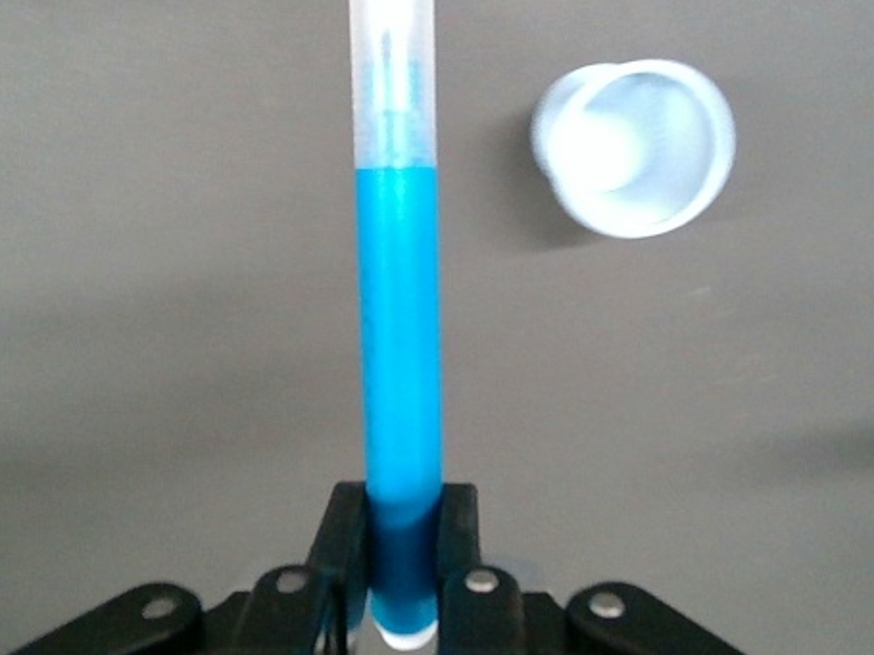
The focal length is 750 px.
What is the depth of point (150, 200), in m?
0.47
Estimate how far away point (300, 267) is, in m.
0.49
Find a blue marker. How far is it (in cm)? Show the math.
Location: (396, 275)
Edges: (359, 308), (440, 306)
Span in the image = sqrt((440 - 359)^2 + (308 - 306)^2) = 81 px
True span ≈ 1.5 cm
Depth = focal length * true span / span in the image = 750 * 1.5 / 81 = 13.9 cm
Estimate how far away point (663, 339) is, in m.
0.52
